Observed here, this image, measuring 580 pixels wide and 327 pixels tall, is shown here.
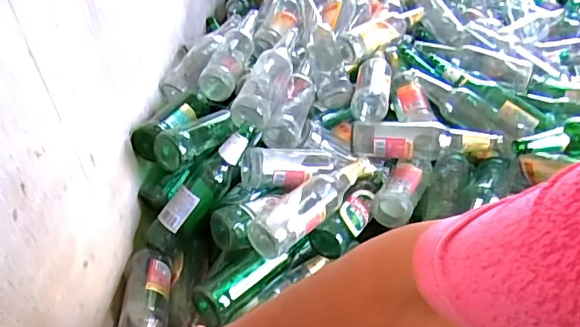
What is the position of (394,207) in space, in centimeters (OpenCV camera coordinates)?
(18.0, 7.7, 83.8)

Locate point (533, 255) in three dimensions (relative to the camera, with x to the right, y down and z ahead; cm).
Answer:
(13.3, 5.0, 26.5)

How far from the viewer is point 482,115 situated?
3.028ft

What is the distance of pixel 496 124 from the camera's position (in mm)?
915

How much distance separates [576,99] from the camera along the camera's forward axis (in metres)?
1.003

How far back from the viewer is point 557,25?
1253mm

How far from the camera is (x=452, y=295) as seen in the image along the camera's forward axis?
311 mm

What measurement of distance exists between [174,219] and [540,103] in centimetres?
77.1

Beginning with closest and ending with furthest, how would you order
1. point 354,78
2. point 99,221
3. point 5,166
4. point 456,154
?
point 5,166
point 99,221
point 456,154
point 354,78

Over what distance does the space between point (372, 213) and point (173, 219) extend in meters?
0.336

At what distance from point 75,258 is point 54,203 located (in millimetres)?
92

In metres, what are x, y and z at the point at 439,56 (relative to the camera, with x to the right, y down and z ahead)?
(0.333, -0.238, 1.083)

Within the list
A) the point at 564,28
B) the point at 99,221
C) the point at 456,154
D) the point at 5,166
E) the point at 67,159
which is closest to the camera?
the point at 5,166

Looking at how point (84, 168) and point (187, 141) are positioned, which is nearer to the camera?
point (84, 168)

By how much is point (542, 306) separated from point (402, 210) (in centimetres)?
56.6

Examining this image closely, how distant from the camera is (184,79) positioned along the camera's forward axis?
956 millimetres

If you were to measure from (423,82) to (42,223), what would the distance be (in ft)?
2.357

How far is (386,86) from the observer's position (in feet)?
3.082

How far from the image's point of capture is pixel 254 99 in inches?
32.33

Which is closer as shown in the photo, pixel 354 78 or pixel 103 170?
pixel 103 170

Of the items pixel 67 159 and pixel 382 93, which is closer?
pixel 67 159

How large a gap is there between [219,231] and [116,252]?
0.168 m

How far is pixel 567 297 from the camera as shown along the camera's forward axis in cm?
25.4
